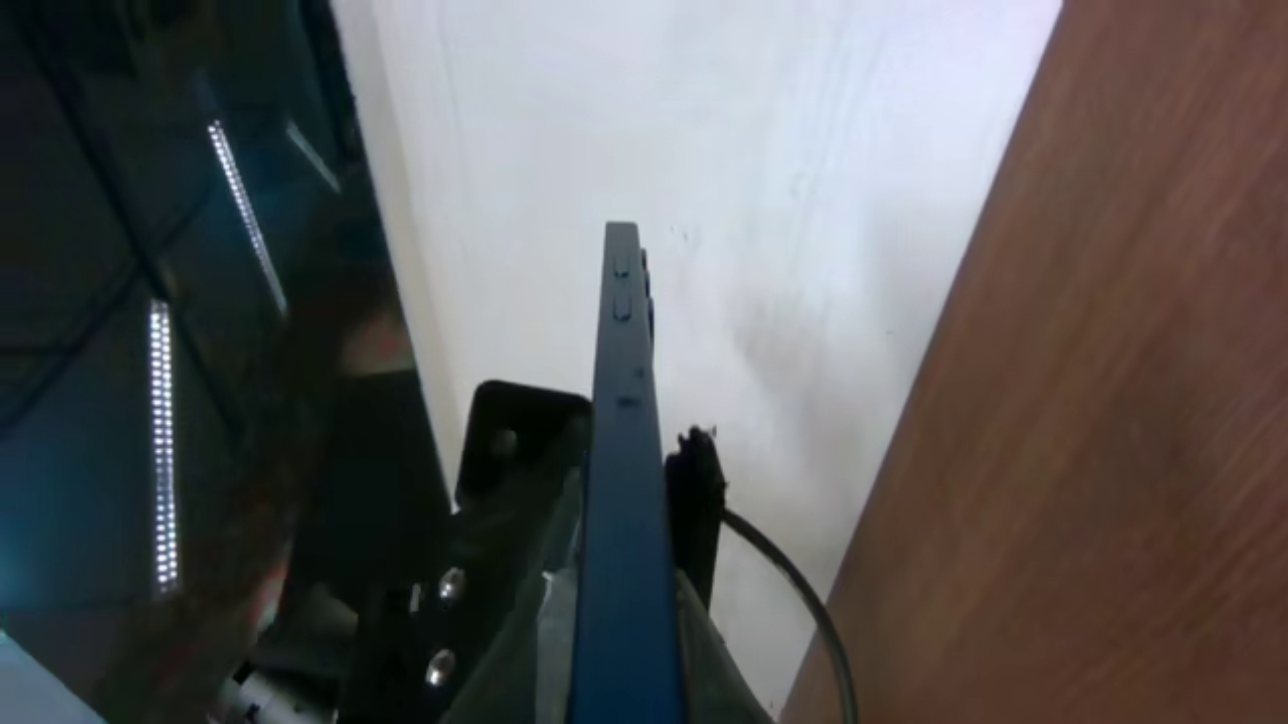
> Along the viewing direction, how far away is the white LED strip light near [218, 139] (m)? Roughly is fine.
~1.57 m.
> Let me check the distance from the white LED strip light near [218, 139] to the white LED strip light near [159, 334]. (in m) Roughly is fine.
~0.50 m.
